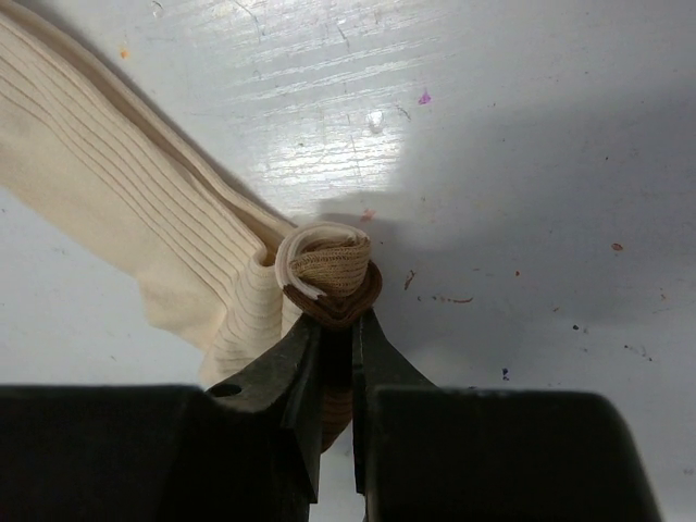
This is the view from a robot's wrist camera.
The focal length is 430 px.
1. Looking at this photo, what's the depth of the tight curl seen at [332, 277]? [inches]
Roughly 5.1 in.
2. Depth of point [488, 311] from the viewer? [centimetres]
Looks like 14.4 cm.
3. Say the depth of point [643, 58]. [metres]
Looks like 0.092 m.
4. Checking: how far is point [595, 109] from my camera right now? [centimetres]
Maybe 10.0 cm.
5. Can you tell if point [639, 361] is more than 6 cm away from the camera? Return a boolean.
true
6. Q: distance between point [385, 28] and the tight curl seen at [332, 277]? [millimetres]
Looks like 69 mm.
